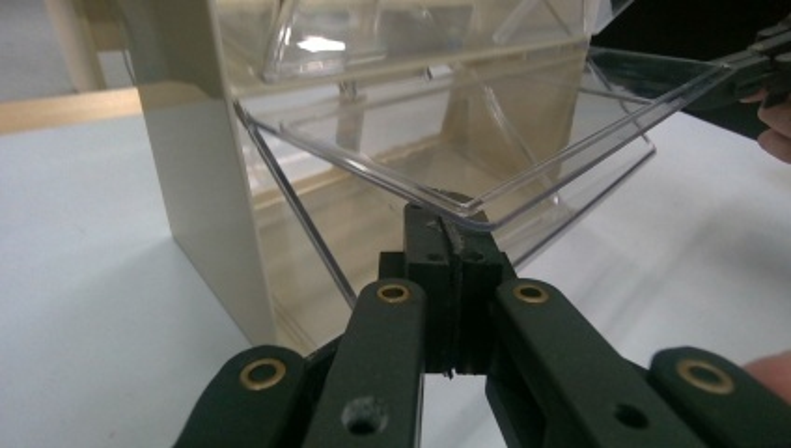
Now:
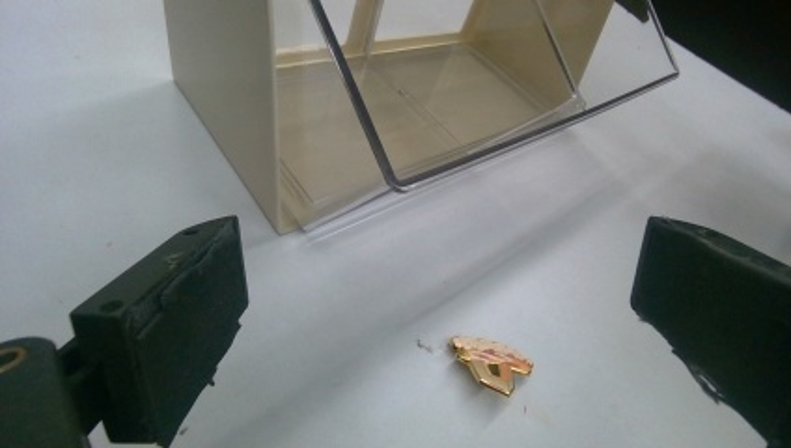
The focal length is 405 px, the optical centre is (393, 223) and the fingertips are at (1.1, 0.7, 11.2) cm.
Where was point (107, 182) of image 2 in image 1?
[110, 359]
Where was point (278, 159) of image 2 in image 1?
[274, 304]
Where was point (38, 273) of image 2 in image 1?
out of view
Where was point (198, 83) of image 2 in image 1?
[193, 233]
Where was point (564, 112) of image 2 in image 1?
[552, 220]
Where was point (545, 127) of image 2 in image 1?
[541, 242]
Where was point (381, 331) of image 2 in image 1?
out of view
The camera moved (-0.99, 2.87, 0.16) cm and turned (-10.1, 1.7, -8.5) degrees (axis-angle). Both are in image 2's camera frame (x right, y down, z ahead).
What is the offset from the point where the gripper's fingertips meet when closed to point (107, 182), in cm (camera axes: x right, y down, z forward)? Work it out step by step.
In image 1: (110, 359)
Lens distortion: small
Corrected for the turn = (110, 359) rotated by (10.1, -1.7, 8.5) degrees = (90, 243)
Parallax in y = 243 - 182 = 61 px
Pixels from centre = 243 - 223 = 20 px
Depth = (focal length * move down - pixels from centre * move ahead) / parallax = (405 * 2.87 - 20 * 0.16) / 61 = (1162.35 - 3.2) / 61 = 1159.15 / 61 = 19.0 cm
Right of the camera ≈ -13.6 cm
Down from the camera ≈ -2.0 cm
Offset = (right, down, depth) - fingertips = (-13.6, -2.0, 19.0) - (1.1, 0.7, 11.2) = (-14.7, -2.7, 7.8) cm
Between the fingers? no
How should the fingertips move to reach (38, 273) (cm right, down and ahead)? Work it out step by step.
In image 1: out of view, so can't triangulate
Depth ≈ 15.2 cm
Right of the camera ≈ -13.5 cm
Down from the camera ≈ 1.9 cm
Offset = (right, down, depth) - fingertips = (-13.5, 1.9, 15.2) - (1.1, 0.7, 11.2) = (-14.6, 1.2, 4.0) cm
Between the fingers? no
